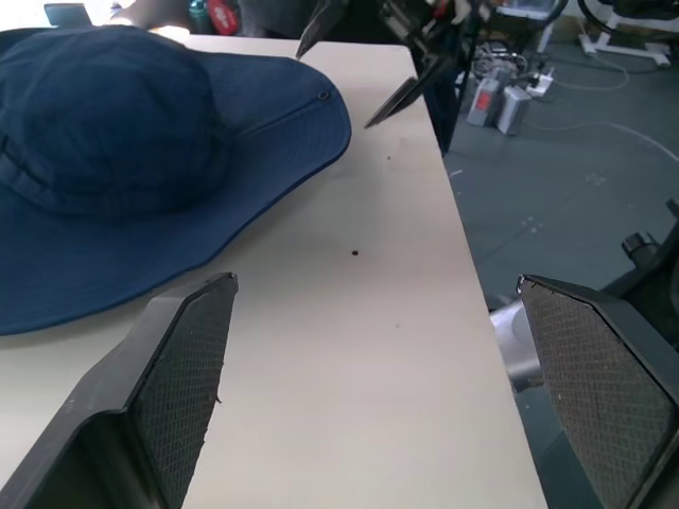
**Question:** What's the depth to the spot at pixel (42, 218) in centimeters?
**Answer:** ~29.9 cm.

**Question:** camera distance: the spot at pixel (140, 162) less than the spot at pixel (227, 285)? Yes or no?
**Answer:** No.

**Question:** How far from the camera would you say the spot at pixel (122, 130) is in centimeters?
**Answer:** ~28.3 cm.

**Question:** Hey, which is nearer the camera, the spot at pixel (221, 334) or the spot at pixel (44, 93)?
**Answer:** The spot at pixel (221, 334).

